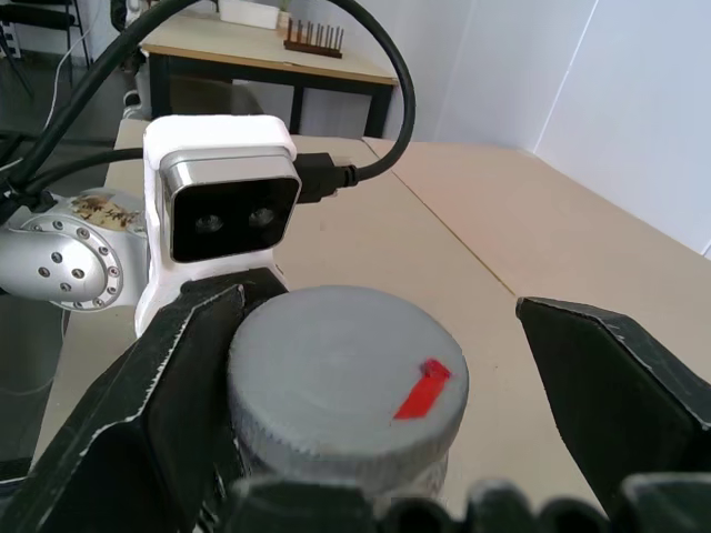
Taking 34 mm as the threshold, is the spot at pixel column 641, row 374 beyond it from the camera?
yep
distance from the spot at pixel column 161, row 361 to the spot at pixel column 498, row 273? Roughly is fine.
472 mm
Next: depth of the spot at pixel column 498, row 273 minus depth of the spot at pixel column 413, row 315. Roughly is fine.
400 mm
